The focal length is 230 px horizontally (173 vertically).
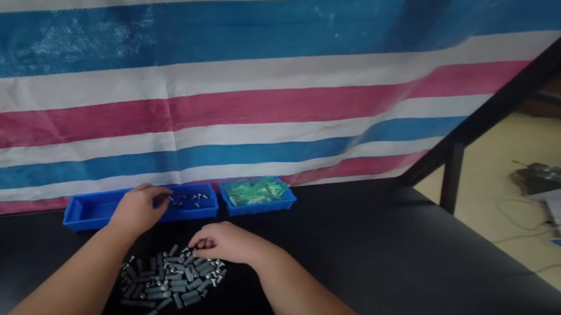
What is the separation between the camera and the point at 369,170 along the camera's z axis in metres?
0.746

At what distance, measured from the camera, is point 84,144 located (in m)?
0.302

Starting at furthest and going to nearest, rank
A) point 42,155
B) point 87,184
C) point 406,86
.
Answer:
point 406,86 > point 87,184 > point 42,155

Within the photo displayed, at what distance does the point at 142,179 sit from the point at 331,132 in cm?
39.9

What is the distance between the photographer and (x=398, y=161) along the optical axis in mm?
756

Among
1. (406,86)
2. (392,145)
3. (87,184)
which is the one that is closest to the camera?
(87,184)

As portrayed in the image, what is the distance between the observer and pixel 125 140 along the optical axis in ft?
1.094

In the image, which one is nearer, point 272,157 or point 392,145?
point 272,157

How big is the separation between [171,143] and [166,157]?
51mm

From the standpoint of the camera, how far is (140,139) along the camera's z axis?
0.345 metres

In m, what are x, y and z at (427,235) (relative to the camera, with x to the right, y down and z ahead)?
(0.370, 0.282, 0.777)

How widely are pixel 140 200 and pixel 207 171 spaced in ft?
0.606

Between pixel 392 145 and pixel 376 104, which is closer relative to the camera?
pixel 376 104

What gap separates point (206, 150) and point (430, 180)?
1.802 ft

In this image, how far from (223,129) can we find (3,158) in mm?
382

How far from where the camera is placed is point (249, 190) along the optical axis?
0.496 m

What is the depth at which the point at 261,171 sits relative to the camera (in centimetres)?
54.2

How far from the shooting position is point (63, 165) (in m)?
0.320

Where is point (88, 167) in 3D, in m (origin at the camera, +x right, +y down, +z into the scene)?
(-0.349, 0.021, 0.345)

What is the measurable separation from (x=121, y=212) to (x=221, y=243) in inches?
7.00

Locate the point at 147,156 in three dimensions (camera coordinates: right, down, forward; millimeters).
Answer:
(-242, -6, 387)

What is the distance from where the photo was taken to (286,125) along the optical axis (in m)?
0.452

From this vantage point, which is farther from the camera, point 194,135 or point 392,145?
point 392,145
